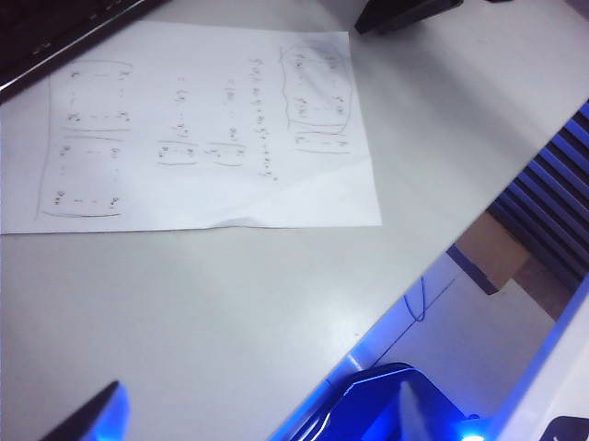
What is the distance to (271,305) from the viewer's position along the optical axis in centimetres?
30.3

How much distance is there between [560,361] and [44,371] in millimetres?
372

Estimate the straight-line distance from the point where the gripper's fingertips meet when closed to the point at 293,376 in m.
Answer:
0.20

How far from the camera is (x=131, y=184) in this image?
0.32 metres

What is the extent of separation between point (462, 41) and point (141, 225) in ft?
1.26

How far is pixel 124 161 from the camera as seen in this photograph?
325 mm

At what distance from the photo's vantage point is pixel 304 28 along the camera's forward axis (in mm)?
419

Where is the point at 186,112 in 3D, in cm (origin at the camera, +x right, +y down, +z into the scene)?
(-9.8, -9.3, 35.5)

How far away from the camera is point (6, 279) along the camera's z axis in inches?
10.89

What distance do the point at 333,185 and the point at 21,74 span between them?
0.26m

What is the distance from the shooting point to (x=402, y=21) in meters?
0.41

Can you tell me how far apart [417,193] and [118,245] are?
246mm

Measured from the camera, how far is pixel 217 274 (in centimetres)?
30.5

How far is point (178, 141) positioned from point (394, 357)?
95.1 centimetres

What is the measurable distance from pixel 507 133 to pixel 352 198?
0.614 ft

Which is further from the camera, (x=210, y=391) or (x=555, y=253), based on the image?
(x=555, y=253)

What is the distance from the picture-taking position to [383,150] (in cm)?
37.9

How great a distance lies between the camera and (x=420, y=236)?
35.1 centimetres

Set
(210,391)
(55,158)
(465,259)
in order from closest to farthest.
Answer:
(210,391), (55,158), (465,259)

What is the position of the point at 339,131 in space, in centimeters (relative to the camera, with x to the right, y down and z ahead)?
(3.3, -8.1, 37.7)

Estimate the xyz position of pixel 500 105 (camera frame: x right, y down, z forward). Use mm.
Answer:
(203, -120, 432)

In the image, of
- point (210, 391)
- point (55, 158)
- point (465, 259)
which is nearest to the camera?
point (210, 391)

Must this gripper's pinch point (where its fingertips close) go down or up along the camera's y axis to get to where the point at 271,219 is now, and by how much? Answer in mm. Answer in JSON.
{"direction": "up", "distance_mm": 40}

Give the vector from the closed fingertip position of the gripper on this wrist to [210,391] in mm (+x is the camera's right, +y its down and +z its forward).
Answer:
(-51, 73, 179)

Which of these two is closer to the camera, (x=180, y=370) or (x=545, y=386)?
(x=180, y=370)

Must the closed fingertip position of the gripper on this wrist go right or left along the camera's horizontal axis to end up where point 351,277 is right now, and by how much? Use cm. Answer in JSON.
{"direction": "right", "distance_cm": 4.7}

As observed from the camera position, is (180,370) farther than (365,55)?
No
